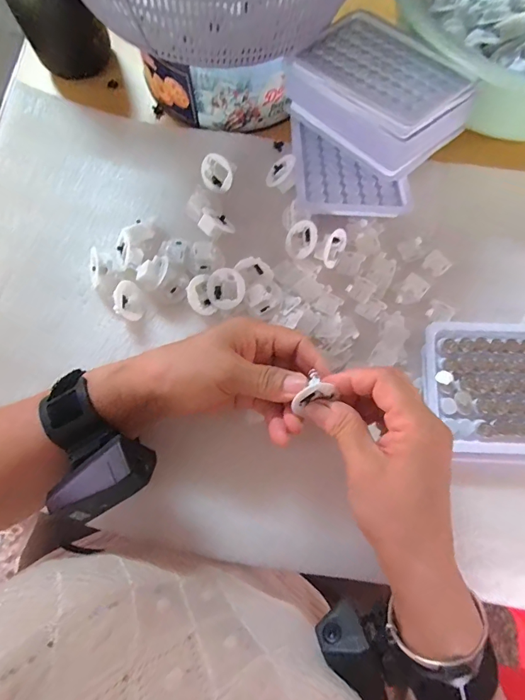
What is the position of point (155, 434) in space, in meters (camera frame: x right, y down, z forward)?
(-0.080, 0.064, 0.294)

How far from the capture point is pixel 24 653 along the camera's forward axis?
178 mm

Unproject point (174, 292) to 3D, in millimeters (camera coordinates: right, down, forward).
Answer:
(-75, -49, 332)

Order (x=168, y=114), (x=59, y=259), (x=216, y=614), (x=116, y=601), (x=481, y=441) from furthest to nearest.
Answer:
(x=168, y=114) → (x=59, y=259) → (x=481, y=441) → (x=216, y=614) → (x=116, y=601)

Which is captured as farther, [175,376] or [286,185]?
[286,185]

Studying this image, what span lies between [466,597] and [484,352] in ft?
0.550

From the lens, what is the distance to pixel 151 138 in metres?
0.370

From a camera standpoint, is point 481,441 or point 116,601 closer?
point 116,601

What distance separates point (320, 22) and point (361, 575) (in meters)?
0.411

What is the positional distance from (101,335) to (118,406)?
94mm

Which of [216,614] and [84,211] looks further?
[84,211]

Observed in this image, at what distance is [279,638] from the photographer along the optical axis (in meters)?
0.250

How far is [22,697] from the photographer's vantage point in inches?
6.45

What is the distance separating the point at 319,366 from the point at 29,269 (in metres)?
0.258

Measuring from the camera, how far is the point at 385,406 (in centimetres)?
23.1

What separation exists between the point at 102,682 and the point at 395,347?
0.912 feet

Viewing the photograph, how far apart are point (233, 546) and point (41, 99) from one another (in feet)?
1.396

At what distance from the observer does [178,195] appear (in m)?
0.358

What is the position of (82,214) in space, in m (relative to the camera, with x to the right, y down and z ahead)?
(-0.162, -0.122, 0.353)

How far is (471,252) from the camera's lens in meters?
0.341

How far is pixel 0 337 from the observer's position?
322mm

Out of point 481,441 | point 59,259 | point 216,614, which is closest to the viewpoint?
point 216,614

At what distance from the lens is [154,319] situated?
0.337 m
